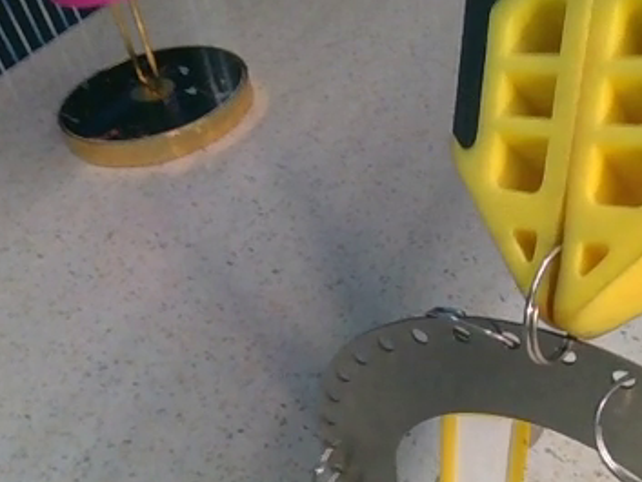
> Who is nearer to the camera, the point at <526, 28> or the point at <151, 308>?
point at <526, 28>
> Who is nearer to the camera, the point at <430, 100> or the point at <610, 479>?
point at <610, 479>
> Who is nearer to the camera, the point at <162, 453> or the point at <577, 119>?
point at <577, 119>
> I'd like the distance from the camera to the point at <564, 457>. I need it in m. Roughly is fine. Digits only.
0.30
